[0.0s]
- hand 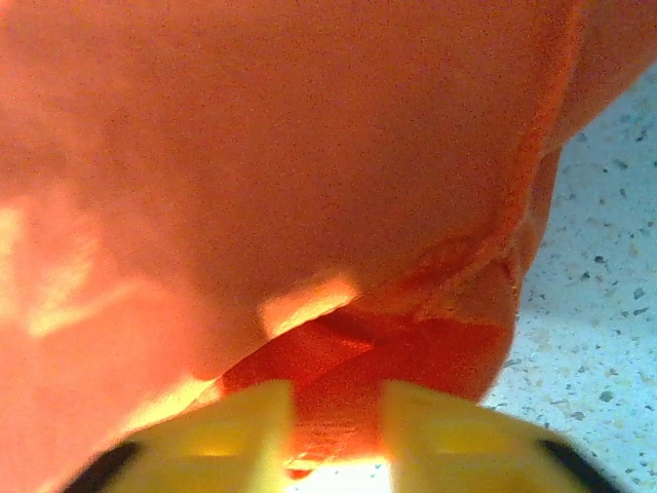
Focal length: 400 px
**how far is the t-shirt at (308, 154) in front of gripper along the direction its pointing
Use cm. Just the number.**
2.8

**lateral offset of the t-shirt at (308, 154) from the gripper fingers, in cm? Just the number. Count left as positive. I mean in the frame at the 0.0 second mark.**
0.7

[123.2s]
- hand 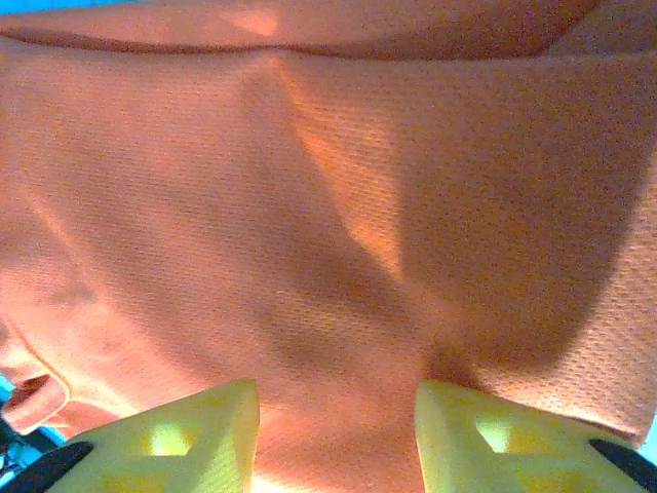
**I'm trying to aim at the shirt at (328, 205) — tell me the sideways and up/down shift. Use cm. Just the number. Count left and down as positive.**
(0.2, -4.0)

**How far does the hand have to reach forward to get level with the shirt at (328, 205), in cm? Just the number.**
2.0

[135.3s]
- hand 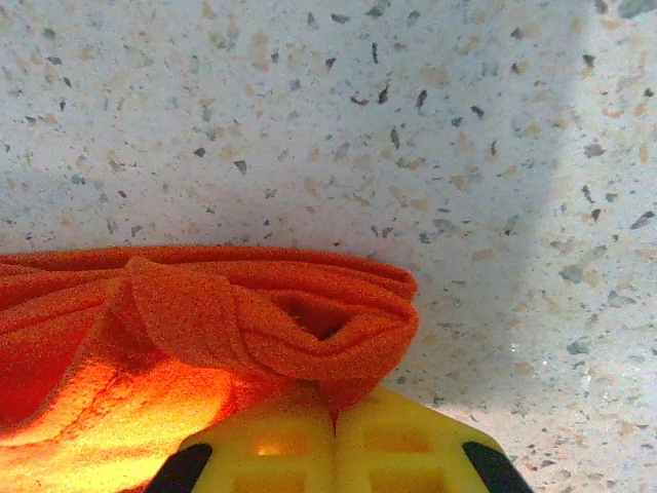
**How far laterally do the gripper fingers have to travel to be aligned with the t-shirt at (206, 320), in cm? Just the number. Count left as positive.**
2.5

